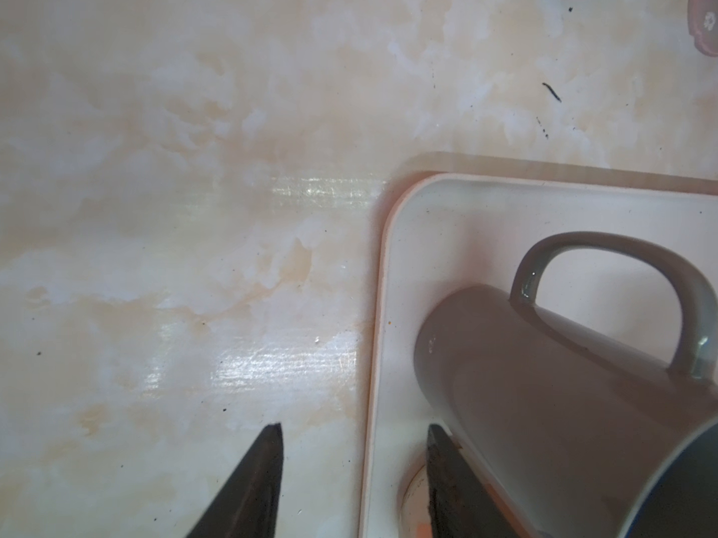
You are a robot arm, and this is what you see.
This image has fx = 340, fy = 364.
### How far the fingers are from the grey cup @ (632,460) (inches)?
3.0 inches

